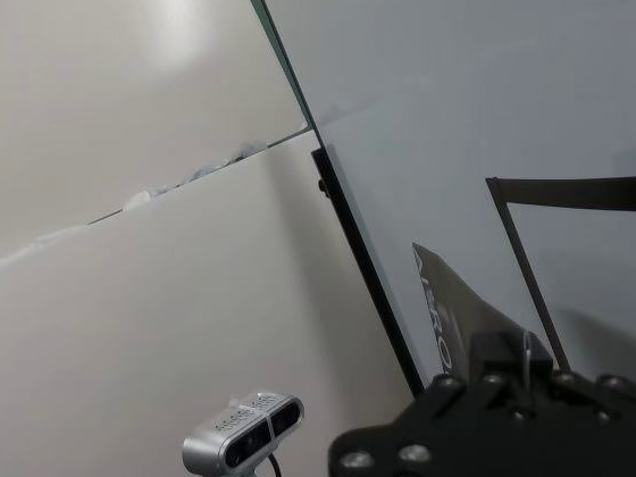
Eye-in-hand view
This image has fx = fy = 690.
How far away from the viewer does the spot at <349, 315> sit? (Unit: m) 1.122m
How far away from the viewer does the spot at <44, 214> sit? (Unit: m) 1.243m
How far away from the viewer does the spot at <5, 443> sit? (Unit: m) 1.124m
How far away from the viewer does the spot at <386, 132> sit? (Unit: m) 0.609m
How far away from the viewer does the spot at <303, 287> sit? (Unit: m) 1.117m
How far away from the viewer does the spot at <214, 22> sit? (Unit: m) 1.244m
